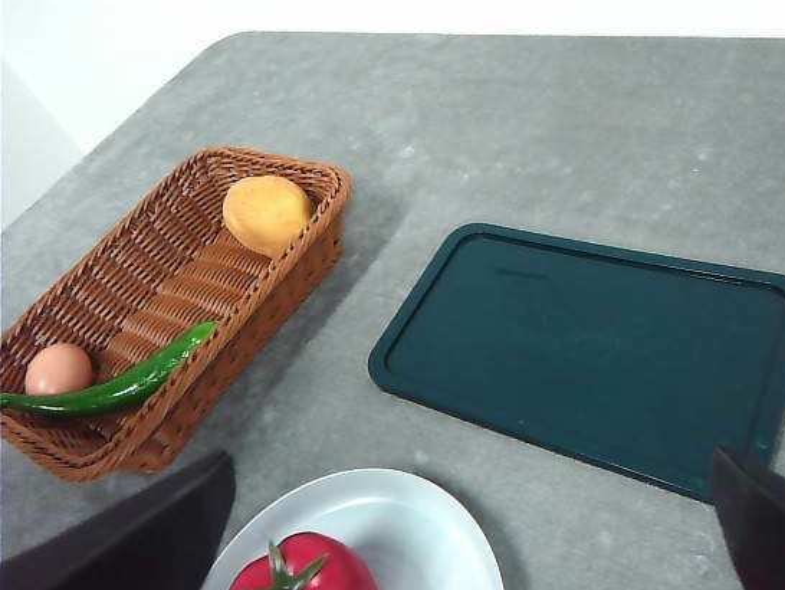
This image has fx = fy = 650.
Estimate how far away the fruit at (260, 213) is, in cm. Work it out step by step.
Real span ≈ 6.2 cm
Edge pixels: (238, 241), (288, 181)
Apparent span = √((288 − 238)² + (241 − 181)²) = 78 px
Depth = focal length × real span ÷ apparent span = 650 × 6.2 ÷ 78 = 51.7 cm
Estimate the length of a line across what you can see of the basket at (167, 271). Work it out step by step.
Real span ≈ 29.1 cm
Edge pixels: (35, 459), (288, 157)
Apparent span = √((288 − 35)² + (459 − 157)²) = 394 px
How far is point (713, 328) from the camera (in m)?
0.416
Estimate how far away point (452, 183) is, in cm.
58.5
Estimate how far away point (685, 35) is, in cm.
63.8
